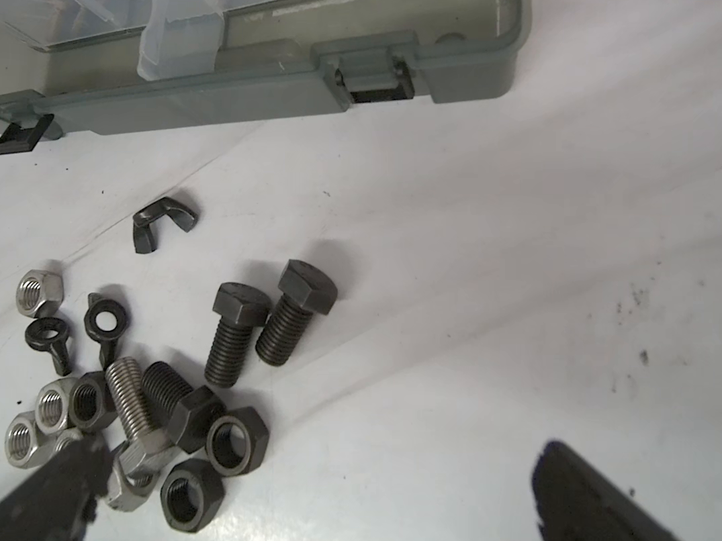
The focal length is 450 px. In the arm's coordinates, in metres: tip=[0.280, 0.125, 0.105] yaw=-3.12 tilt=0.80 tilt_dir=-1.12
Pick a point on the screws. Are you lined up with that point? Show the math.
Screws: pixel (232, 343)
Going straight down, the gripper lands at: (399, 402)
Gap right in the picture ≈ -0.069 m
Gap up in the picture ≈ 0.020 m
Picture right, in the arm's axes = (cos(yaw), sin(yaw)) = (cos(-3.12), sin(-3.12)) = (-1.000, -0.022)
Picture up, in the arm's axes = (-sin(yaw), cos(yaw)) = (0.022, -1.000)
Move = gap right × picture right + gap up × picture up = -0.069 × (-1.000, -0.022) + 0.020 × (0.022, -1.000) = (0.069, -0.018) m
Target = tip + move = (0.280, 0.125) + (0.069, -0.018) = (0.349, 0.107) m
Distance to move = √(0.069² + (-0.018)²) = 0.071 m
Lined up (within 0.02 m)? 0.071 ≥ 0.02, so no
